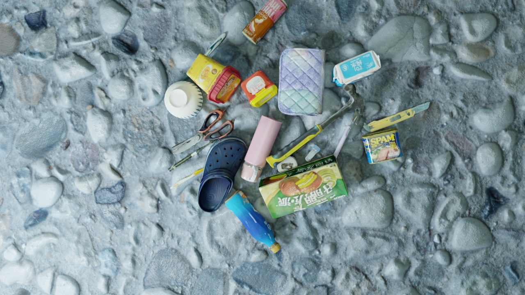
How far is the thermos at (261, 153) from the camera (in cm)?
111.9
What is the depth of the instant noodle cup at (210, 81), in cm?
111.0
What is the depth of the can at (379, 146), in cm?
109.3
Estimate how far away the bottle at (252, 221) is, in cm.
115.0
